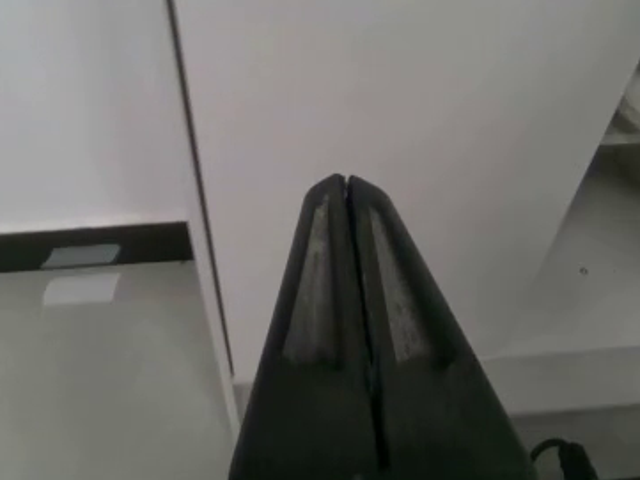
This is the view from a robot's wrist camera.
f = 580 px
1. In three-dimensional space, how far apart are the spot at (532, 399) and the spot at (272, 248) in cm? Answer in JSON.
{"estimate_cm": 30.3}
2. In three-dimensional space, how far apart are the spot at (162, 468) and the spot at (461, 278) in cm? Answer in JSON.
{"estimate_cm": 27.1}
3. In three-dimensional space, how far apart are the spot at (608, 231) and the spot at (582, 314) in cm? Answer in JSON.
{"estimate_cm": 9.9}
